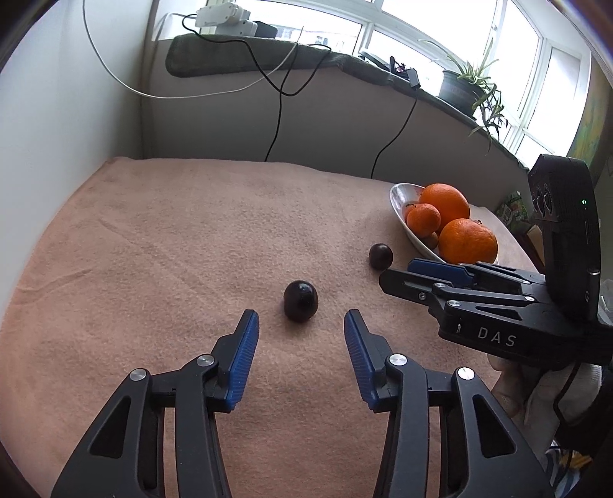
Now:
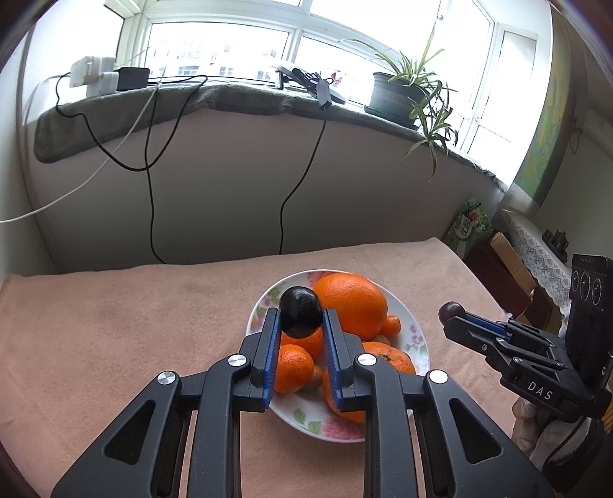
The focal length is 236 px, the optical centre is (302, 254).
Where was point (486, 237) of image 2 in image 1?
[524, 230]
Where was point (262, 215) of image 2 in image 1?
[359, 161]
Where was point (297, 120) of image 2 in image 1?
[396, 93]
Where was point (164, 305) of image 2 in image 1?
[312, 185]
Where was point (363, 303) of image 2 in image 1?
[458, 199]
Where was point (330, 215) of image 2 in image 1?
[407, 174]
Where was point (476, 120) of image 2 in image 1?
[522, 129]
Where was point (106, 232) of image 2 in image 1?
[222, 147]
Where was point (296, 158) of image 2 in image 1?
[392, 121]
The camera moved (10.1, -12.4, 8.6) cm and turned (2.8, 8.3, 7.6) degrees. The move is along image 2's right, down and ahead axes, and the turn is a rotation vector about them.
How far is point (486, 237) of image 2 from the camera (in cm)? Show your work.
Same point in image 1: (524, 230)
Lens distortion: too large to triangulate
Depth ≈ 69.0 cm
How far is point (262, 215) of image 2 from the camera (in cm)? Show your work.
Same point in image 1: (359, 161)
Lens distortion: too large to triangulate
Depth ≈ 41.9 cm
